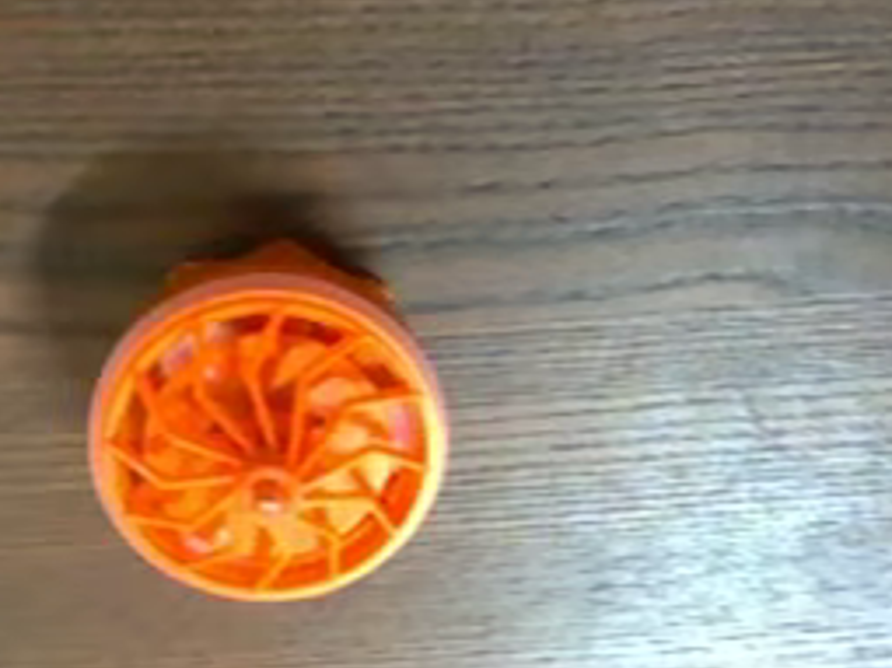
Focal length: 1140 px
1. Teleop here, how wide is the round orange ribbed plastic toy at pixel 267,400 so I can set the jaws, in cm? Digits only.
5.1
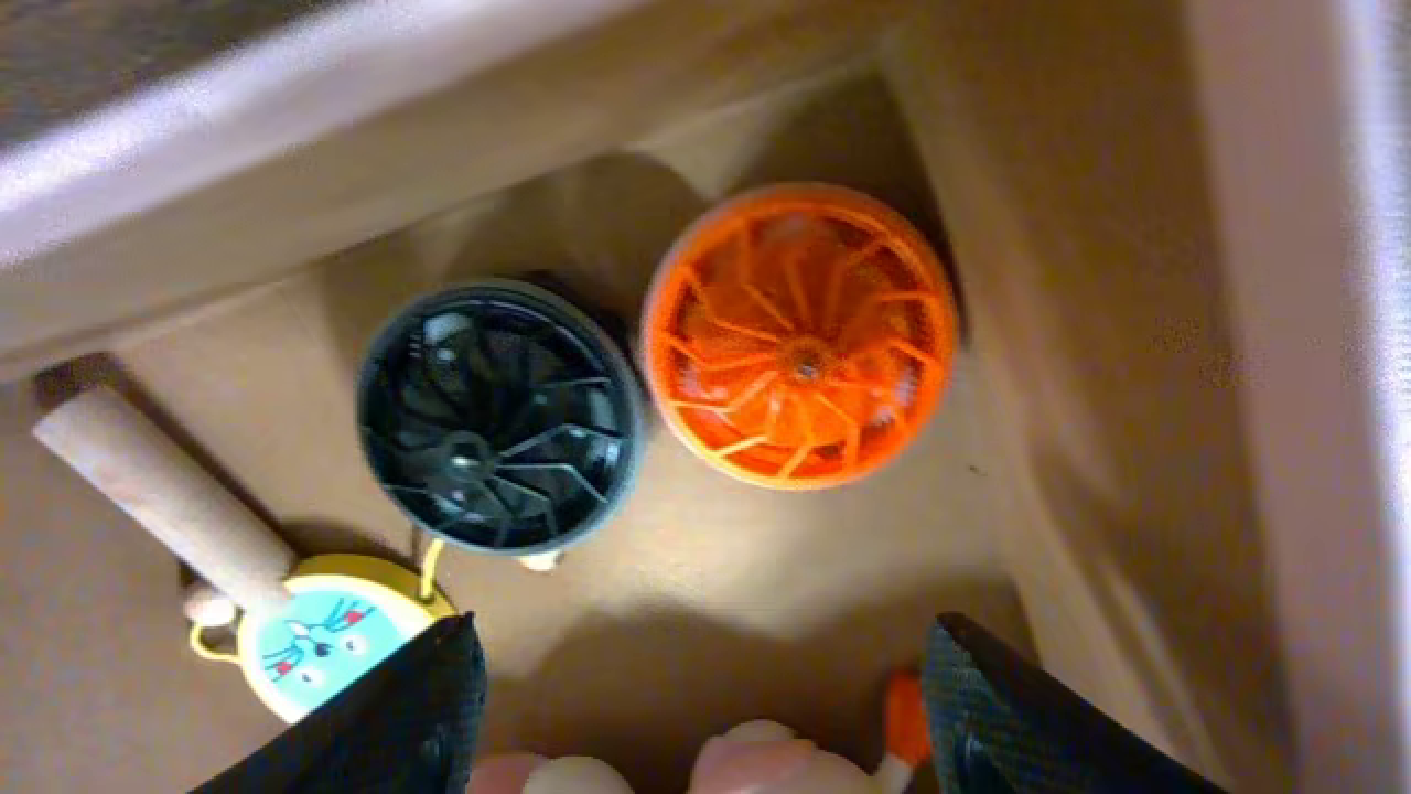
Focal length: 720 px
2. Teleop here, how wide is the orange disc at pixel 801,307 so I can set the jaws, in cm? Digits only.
5.3
